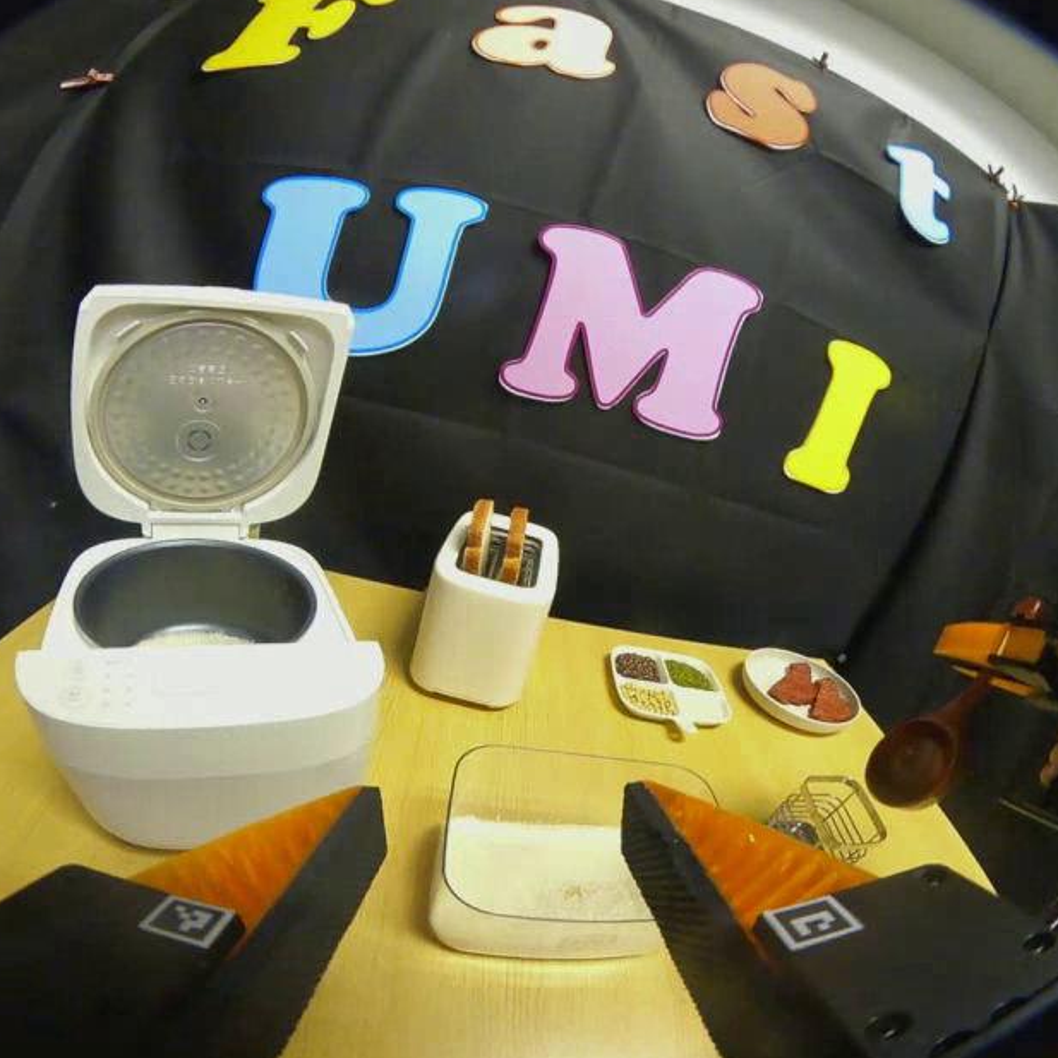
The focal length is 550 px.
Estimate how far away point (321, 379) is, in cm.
44.1
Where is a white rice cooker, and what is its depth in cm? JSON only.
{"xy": [194, 698], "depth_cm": 24.2}
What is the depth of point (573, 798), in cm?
45.8
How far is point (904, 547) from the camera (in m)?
0.88
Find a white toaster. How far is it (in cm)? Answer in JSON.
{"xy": [486, 613], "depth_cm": 51.6}
